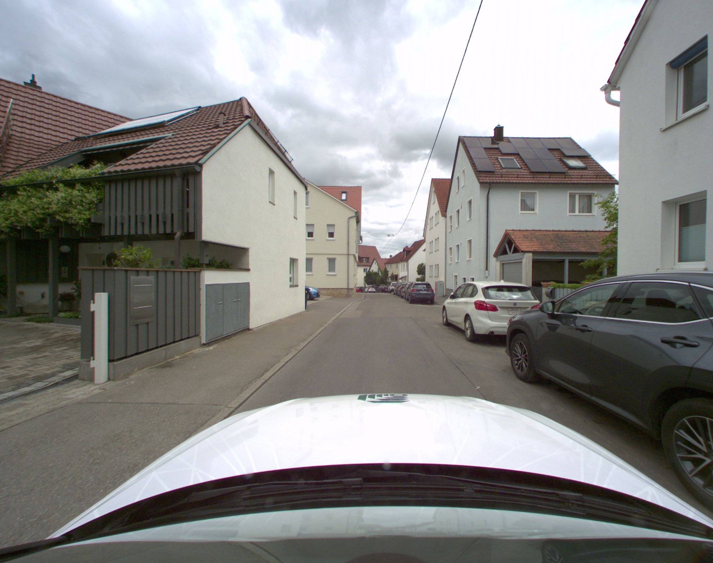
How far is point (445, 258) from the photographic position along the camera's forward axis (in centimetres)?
2815

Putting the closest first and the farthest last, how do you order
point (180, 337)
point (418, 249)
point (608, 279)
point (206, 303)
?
point (608, 279)
point (180, 337)
point (206, 303)
point (418, 249)

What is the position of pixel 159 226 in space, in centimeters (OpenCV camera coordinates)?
(-427, -119, 698)

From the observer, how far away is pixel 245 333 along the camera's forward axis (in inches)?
331

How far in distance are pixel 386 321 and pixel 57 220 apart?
380 inches

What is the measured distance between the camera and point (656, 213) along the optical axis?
5271mm

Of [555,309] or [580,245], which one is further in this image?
[580,245]

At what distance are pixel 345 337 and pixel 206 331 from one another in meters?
3.29

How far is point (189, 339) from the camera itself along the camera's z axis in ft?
20.8

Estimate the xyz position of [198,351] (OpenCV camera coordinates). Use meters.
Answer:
(-3.19, 1.40, 6.47)

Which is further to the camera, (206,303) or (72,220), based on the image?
(72,220)

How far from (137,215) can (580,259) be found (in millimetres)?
15952

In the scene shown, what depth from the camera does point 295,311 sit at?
12.9m

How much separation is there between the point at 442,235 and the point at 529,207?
36.1 ft

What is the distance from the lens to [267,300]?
9926 mm

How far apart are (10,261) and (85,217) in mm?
5609

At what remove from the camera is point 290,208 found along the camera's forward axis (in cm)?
1206

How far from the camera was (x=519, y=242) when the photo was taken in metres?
13.3

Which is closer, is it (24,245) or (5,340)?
(5,340)

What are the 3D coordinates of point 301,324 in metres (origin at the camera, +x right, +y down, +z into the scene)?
(-1.79, 1.41, 10.37)

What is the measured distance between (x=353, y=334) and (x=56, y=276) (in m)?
8.46

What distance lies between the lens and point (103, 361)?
4.61 metres

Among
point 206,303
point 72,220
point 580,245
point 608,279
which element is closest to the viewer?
point 608,279
